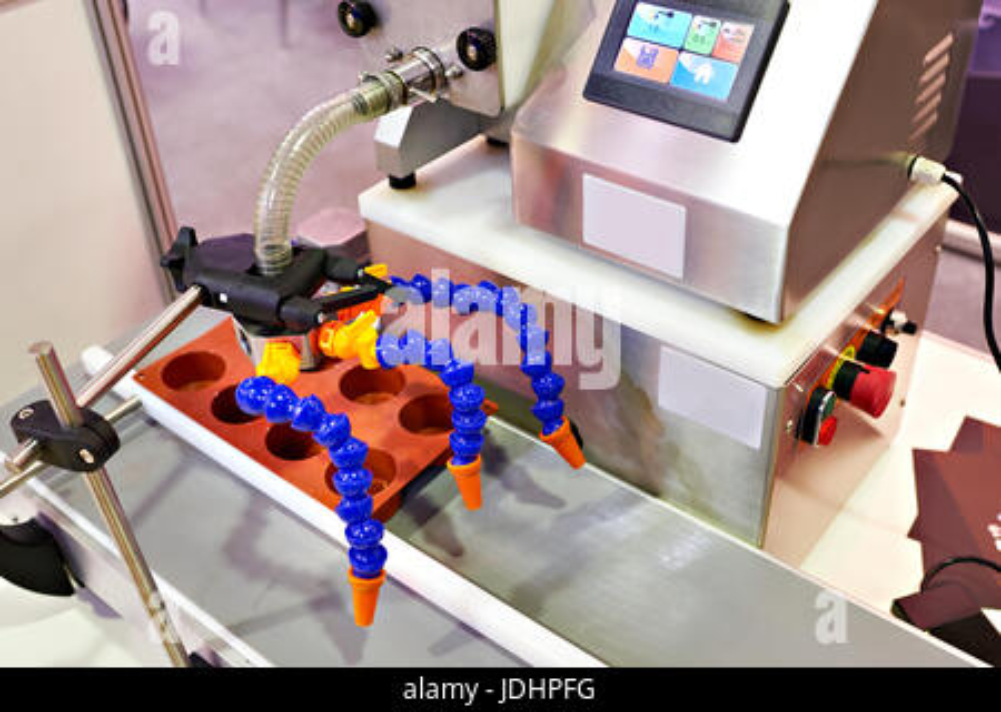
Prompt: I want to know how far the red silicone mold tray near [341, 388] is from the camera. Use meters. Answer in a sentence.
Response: Seen from the camera, the red silicone mold tray near [341, 388] lies at a depth of 1.336 m.

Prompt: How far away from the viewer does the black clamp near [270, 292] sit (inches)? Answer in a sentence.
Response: The estimated depth of the black clamp near [270, 292] from the camera is 42.4 in.

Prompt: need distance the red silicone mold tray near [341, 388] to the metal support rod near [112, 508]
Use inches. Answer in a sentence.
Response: The Euclidean distance from the red silicone mold tray near [341, 388] to the metal support rod near [112, 508] measures 11.0 in.

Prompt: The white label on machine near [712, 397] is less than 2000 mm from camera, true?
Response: yes

